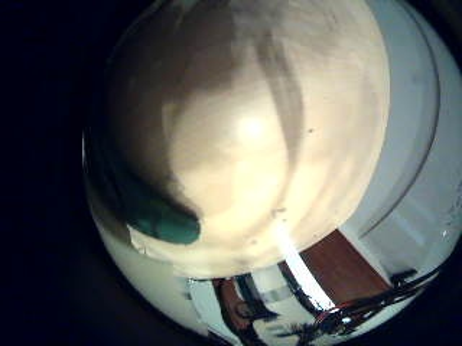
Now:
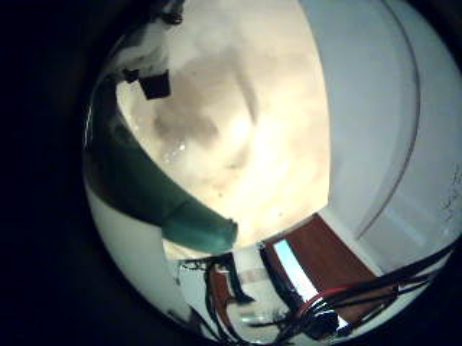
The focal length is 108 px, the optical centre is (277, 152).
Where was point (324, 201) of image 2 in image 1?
[355, 212]
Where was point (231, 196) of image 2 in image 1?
[269, 242]
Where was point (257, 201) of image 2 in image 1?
[301, 236]
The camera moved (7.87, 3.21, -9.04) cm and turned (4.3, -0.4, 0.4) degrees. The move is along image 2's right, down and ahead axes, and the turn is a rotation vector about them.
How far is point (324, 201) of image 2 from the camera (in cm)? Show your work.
Same point in image 1: (355, 212)
Lens distortion: too large to triangulate
Depth ~ 32.7 cm
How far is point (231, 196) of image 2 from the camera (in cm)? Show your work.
Same point in image 1: (269, 242)
Lens distortion: too large to triangulate
Depth ~ 18.8 cm
